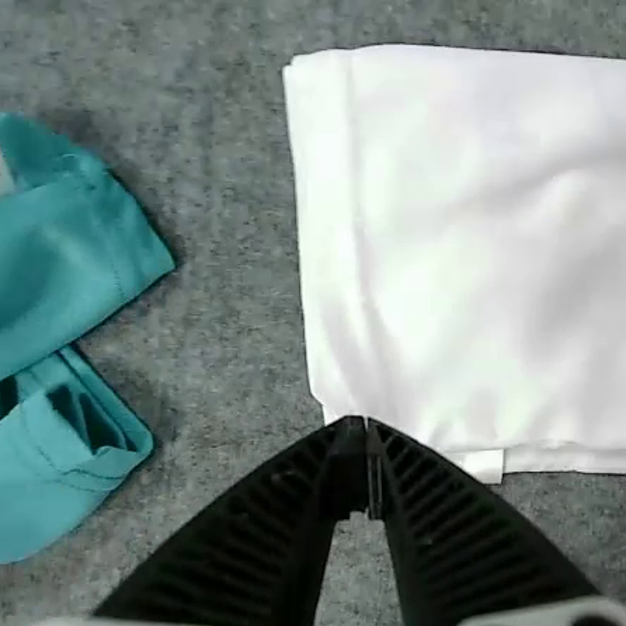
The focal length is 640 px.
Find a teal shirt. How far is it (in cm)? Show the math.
Position in the image: (41, 282)
Endpoints: (65, 138), (65, 532)
Size in pixels = 532 - 138 = 394 px
Actual size: about 13.1 cm
Distance from the camera = focal length * actual size / size in pixels = 640 * 13.1 / 394 = 21.3 cm
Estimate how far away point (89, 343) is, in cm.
22.9
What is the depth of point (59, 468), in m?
0.201
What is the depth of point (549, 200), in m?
0.220
